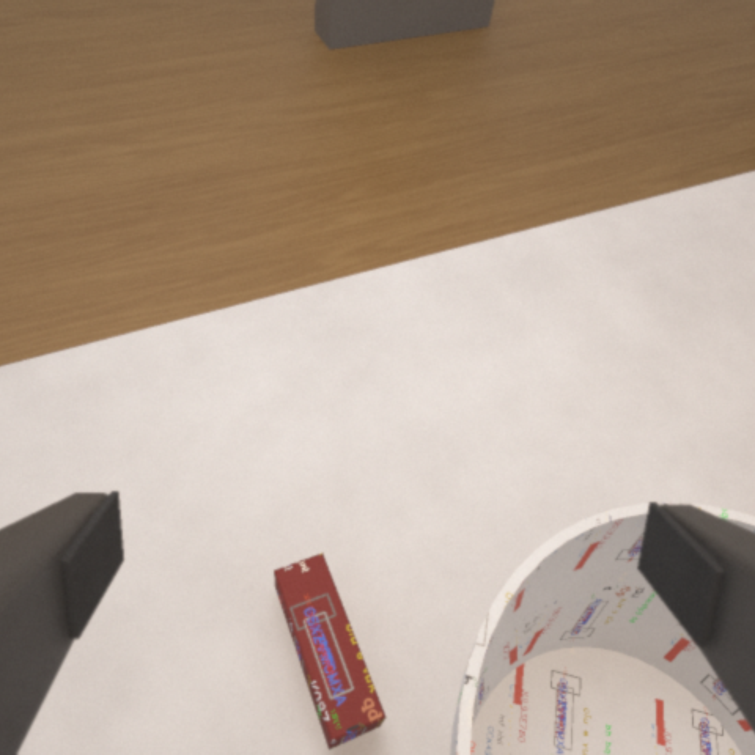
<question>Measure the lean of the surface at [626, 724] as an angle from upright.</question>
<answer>Roughly 90°</answer>
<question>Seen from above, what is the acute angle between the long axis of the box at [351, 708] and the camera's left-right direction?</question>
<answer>Roughly 67°</answer>
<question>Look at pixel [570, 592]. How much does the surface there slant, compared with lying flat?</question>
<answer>Roughly 79°</answer>
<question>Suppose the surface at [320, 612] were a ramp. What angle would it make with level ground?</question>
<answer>Roughly 0°</answer>
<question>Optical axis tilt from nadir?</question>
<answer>Roughly 37°</answer>
